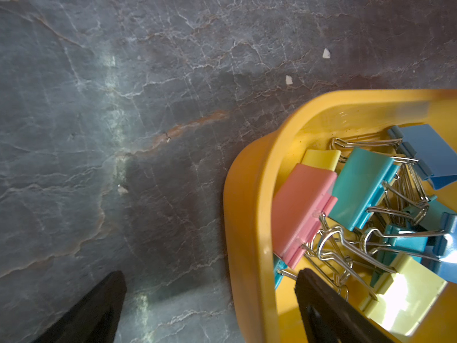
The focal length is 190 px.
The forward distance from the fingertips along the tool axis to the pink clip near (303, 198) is 3.0 cm.
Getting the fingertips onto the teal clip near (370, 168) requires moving 10.7 cm right, 3.0 cm up and 5.4 cm forward.
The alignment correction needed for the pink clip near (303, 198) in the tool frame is 5.4 cm right and 2.4 cm up.
